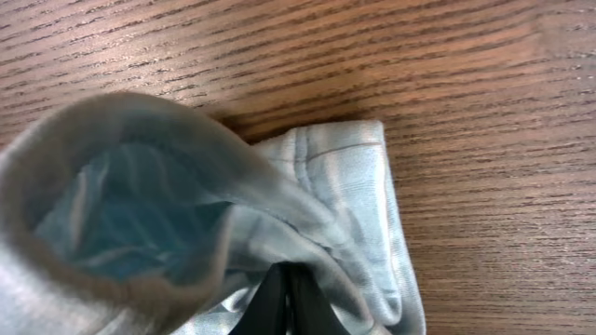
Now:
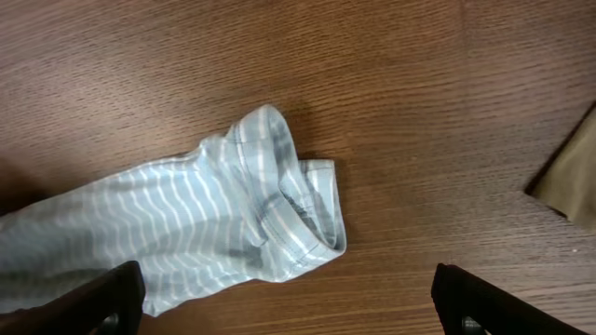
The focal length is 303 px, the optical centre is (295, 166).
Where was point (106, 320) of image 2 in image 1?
on the gripper
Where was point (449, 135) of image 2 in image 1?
out of view
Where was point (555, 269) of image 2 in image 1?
out of view
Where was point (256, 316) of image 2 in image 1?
out of view
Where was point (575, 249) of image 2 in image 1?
out of view
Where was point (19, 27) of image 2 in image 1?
out of view
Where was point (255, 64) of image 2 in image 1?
out of view
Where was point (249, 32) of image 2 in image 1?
out of view
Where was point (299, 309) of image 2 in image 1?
out of view
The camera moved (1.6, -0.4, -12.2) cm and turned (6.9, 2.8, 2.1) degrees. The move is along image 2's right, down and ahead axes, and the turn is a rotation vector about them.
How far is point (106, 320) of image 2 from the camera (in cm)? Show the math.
Same point in image 1: it moves with the camera, so can't triangulate
Depth by eye: about 7.8 cm
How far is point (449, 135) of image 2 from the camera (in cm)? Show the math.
Same point in image 1: out of view, so can't triangulate
Depth by eye: about 18.7 cm
